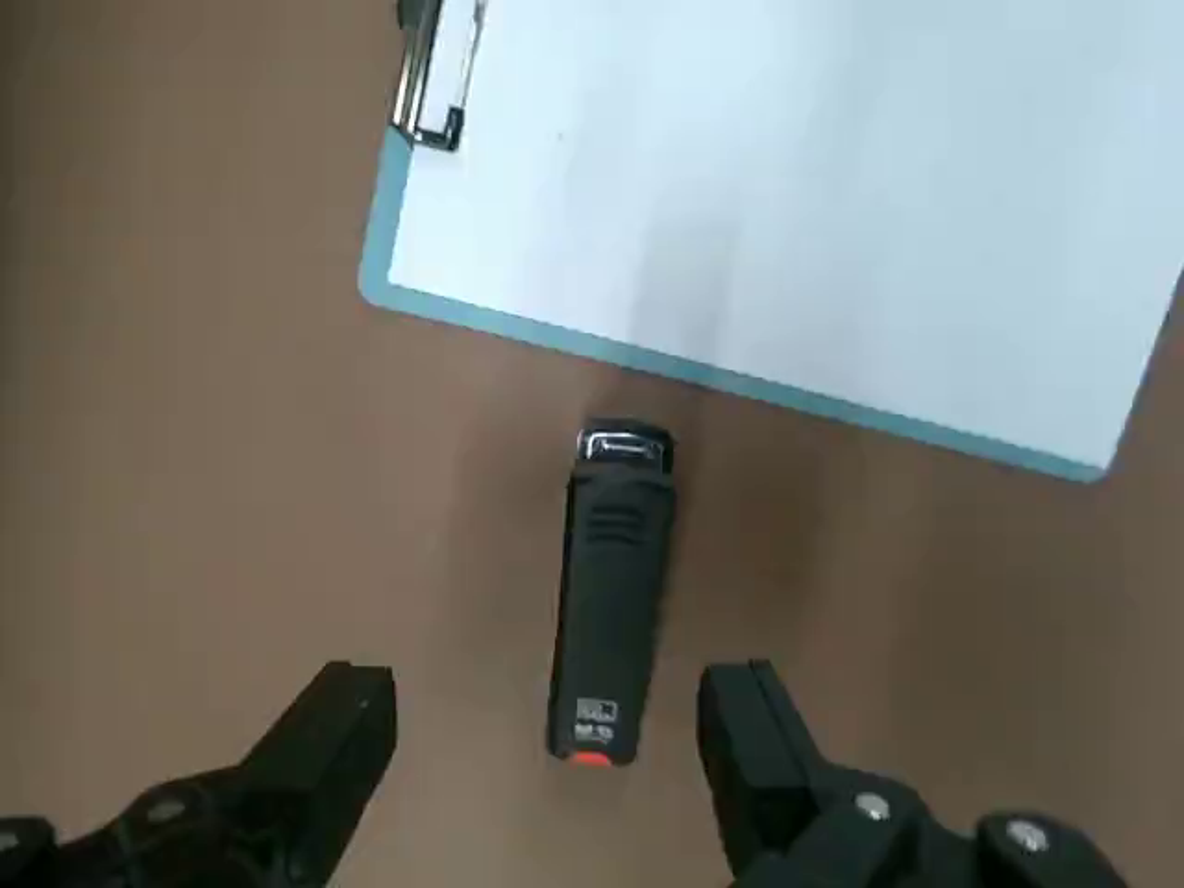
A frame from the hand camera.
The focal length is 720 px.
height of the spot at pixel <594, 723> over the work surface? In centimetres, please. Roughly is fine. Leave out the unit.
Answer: 6
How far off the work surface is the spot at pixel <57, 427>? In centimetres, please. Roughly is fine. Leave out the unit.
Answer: 0
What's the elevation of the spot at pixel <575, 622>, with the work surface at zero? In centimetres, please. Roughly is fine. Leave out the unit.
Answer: 7
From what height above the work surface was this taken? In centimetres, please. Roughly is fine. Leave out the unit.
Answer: 29
